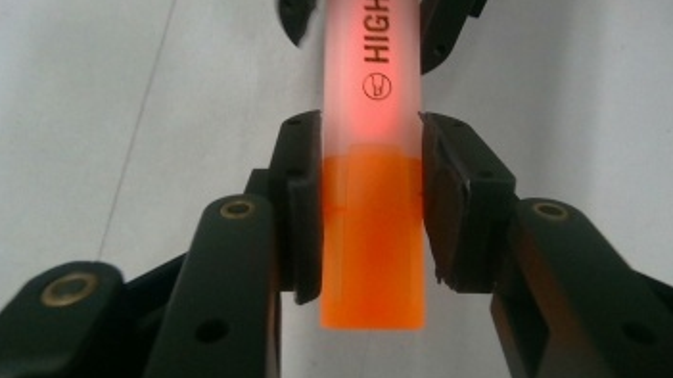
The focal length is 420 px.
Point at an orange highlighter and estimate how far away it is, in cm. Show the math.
Pixel: (372, 296)
Edge pixels: (324, 142), (418, 142)
Size in the image = 418 - 324 = 94 px
True size ≈ 2.1 cm
Depth = focal length · true size / size in the image = 420 · 2.1 / 94 = 9.4 cm
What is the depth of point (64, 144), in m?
0.139
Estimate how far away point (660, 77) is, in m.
0.159
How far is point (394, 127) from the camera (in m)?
0.089
